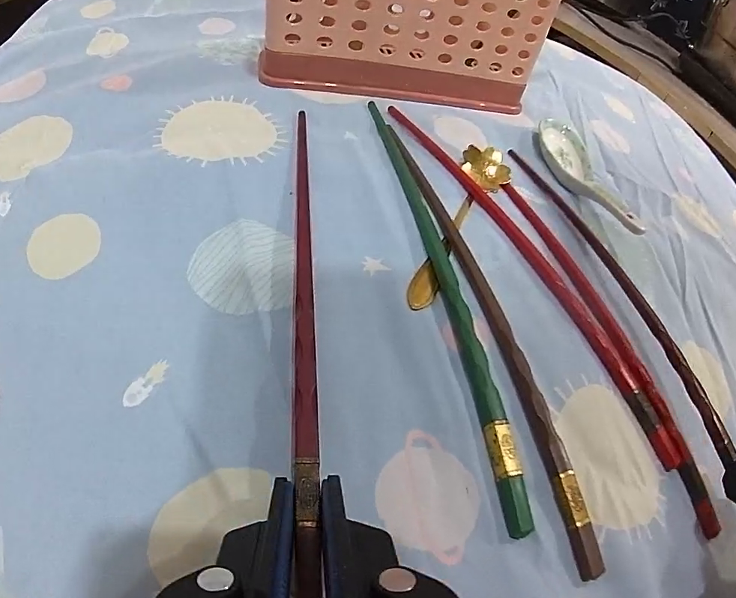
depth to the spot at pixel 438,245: 19.5 cm
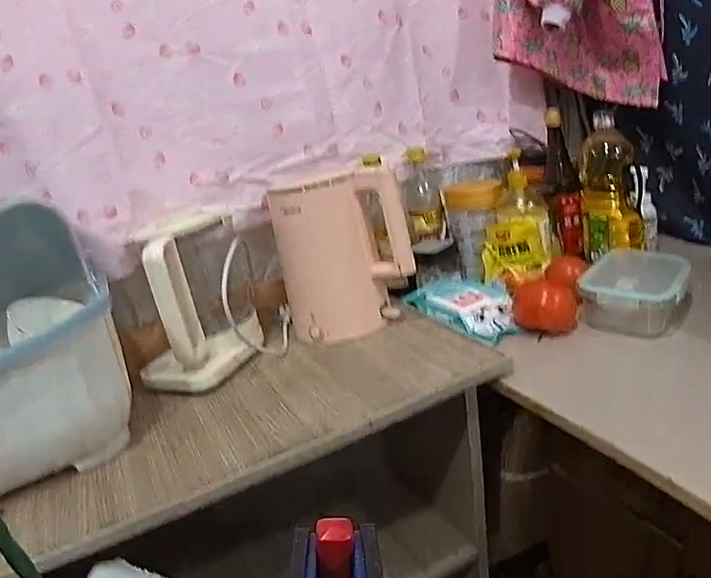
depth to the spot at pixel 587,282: 74.1 cm
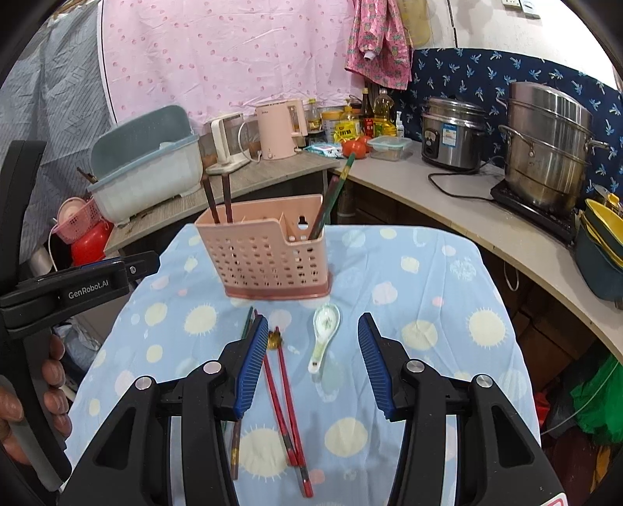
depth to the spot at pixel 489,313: 28.9 cm
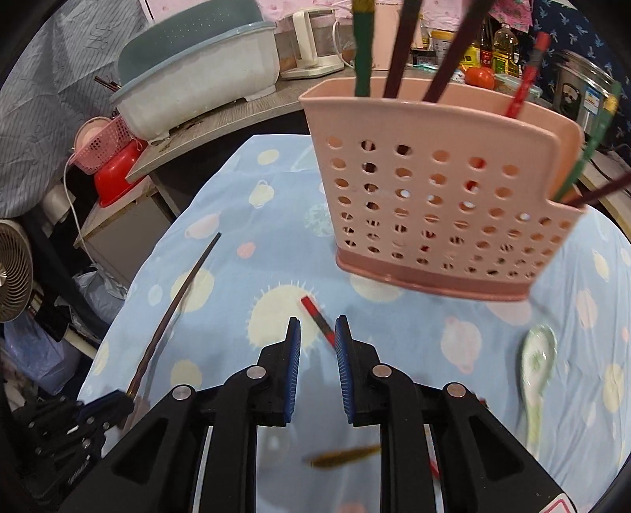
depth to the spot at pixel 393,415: 5.8 cm
